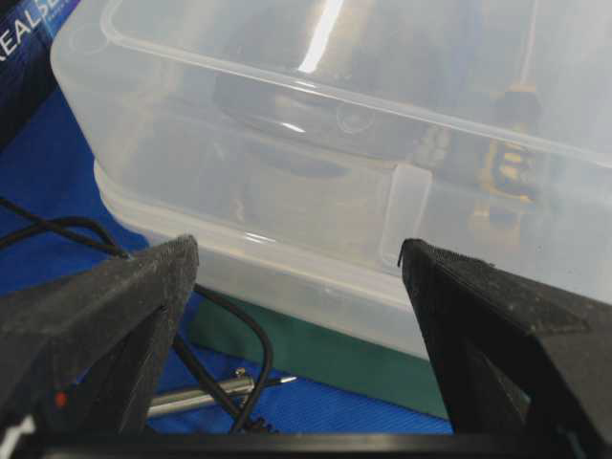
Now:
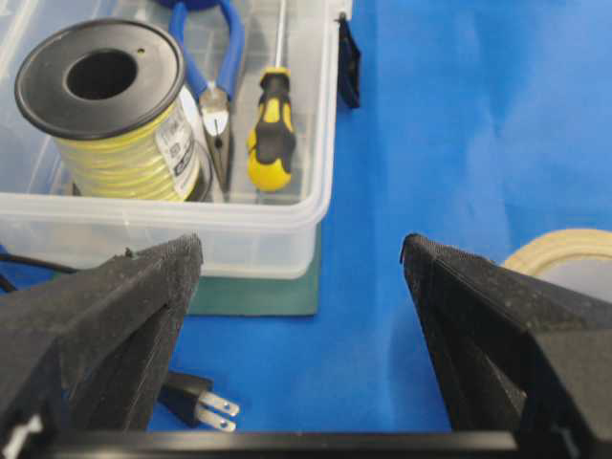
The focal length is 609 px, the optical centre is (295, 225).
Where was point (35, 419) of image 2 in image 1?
on the gripper
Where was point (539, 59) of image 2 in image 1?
out of view
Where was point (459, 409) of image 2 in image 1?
on the gripper
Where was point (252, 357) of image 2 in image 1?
out of view
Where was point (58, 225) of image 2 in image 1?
[234, 263]
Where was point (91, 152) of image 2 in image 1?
[299, 185]
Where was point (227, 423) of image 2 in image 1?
out of view
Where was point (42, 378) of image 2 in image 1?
on the gripper
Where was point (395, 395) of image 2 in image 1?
out of view
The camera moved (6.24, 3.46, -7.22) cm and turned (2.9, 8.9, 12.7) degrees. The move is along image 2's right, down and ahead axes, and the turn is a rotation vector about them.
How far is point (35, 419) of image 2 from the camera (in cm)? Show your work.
Match in image 1: it moves with the camera, so can't triangulate
Estimated depth ≈ 8.7 cm
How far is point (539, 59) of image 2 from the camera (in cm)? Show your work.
Match in image 1: out of view, so can't triangulate
Estimated depth ≈ 42.8 cm
